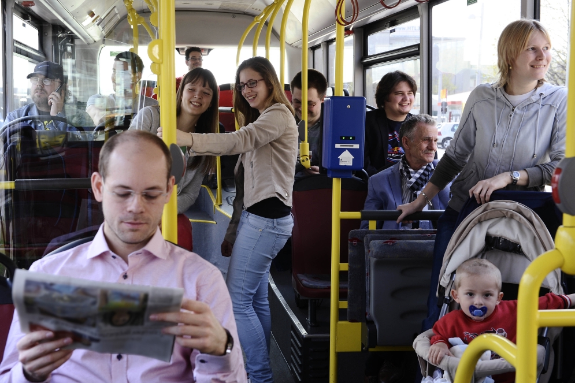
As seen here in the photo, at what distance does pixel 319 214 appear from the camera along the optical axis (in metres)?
3.70

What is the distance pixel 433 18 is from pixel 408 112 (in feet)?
3.87

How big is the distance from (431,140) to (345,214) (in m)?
0.83

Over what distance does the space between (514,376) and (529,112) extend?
104 cm

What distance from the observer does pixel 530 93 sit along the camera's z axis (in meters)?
2.29

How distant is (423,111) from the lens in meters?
5.02

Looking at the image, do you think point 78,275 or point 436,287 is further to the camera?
point 436,287

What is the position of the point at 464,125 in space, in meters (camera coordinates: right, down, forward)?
(0.79, -0.29, 2.48)

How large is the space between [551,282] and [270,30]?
3.59 metres

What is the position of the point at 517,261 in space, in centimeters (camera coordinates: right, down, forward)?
(89, 27, 215)

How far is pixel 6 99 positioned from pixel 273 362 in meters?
2.26

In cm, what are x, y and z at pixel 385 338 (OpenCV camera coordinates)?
(48, 71, 269)

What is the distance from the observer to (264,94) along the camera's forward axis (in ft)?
9.21

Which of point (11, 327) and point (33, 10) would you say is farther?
point (33, 10)

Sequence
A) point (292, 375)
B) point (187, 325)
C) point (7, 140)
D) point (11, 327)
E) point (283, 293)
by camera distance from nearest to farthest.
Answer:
point (187, 325) < point (11, 327) < point (7, 140) < point (292, 375) < point (283, 293)

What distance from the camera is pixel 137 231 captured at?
4.75ft

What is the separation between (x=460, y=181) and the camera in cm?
247

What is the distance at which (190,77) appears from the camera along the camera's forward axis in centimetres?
283

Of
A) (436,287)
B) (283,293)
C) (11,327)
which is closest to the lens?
(11,327)

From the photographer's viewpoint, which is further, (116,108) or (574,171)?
(116,108)

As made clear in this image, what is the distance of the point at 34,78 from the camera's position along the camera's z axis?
2783 millimetres

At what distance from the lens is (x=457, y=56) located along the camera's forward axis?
454cm

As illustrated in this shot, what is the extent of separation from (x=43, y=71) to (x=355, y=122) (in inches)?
62.4
